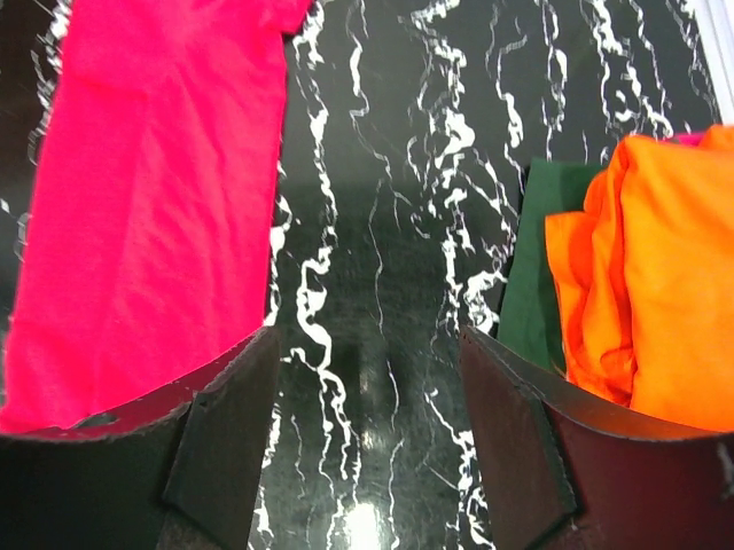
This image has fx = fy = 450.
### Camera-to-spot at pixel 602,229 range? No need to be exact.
Close to 31 cm.

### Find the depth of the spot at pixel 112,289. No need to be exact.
About 34 cm.

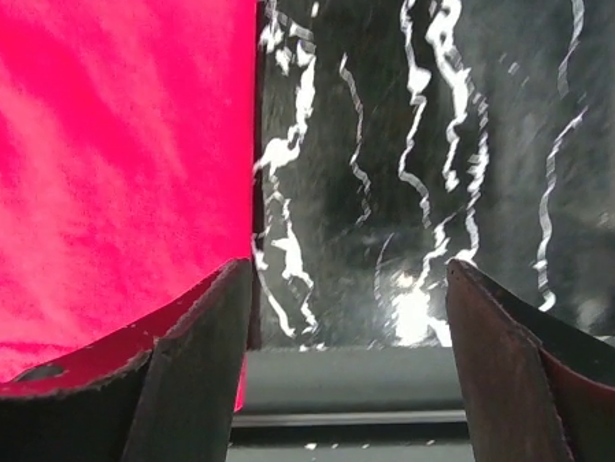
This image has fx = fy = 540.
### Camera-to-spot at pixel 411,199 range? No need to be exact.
Close to 19 cm.

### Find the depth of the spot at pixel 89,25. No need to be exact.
About 19 cm.

